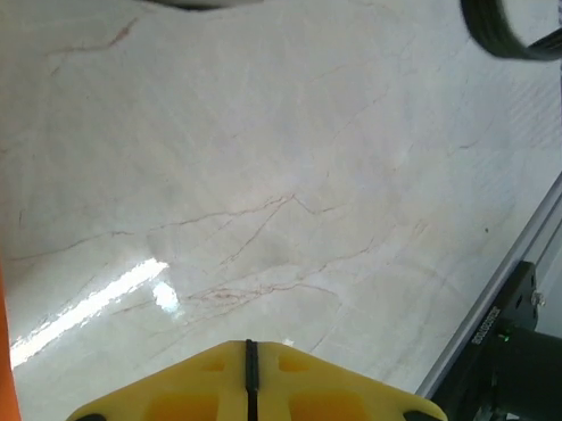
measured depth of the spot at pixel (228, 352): 84 millimetres.
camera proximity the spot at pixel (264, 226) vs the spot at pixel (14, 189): The spot at pixel (14, 189).
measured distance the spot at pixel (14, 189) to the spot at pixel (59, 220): 14 millimetres.
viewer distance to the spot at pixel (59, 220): 114 millimetres.
